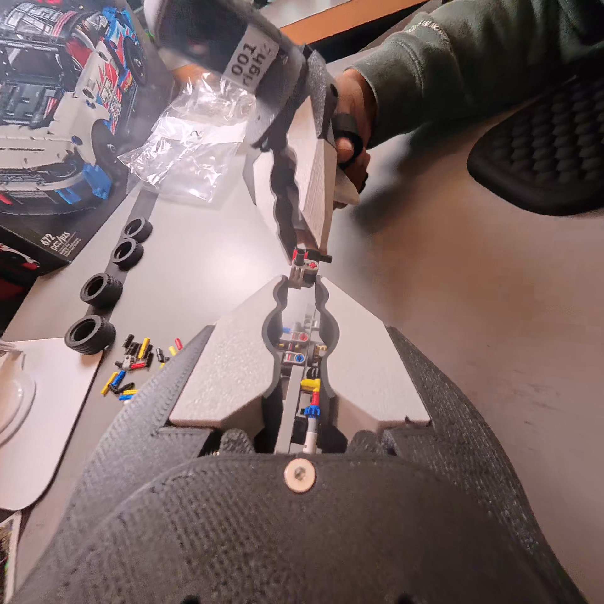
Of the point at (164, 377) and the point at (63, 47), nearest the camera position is the point at (164, 377).
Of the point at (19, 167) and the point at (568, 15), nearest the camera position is the point at (568, 15).
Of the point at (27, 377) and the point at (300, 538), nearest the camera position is the point at (300, 538).
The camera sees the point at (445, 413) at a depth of 0.066 m.
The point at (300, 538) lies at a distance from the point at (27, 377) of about 0.421 m.
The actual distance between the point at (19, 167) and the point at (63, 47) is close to 0.172 m.
